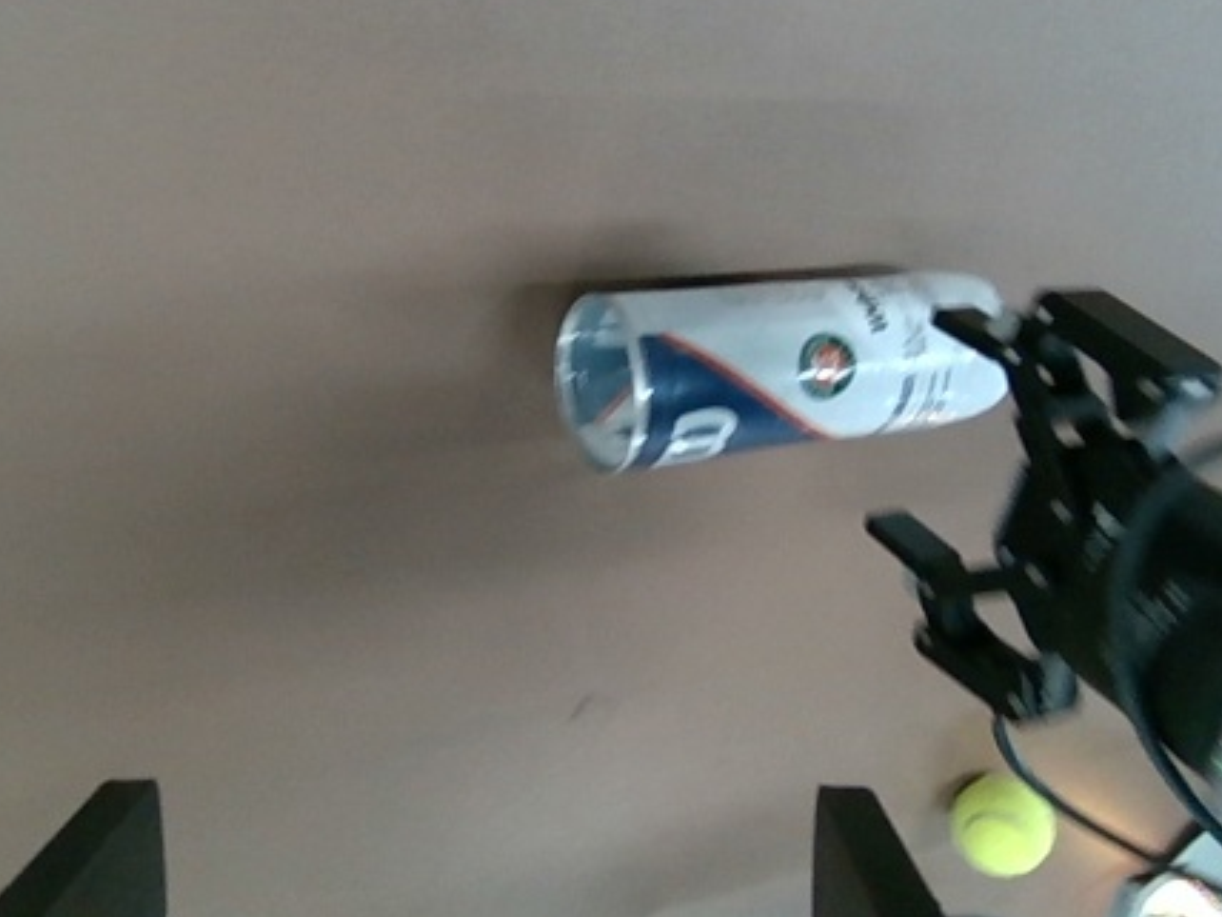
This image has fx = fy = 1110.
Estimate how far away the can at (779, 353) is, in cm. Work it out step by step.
Real span ≈ 6.7 cm
Opposite edges: (775, 284), (785, 441)
Span in the image = √((785 - 775)² + (441 - 284)²) = 157 px
Distance = focal length · real span / span in the image = 1110 · 6.7 / 157 = 47.4 cm
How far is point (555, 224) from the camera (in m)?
0.47
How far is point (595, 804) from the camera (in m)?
0.64
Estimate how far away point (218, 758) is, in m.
0.52
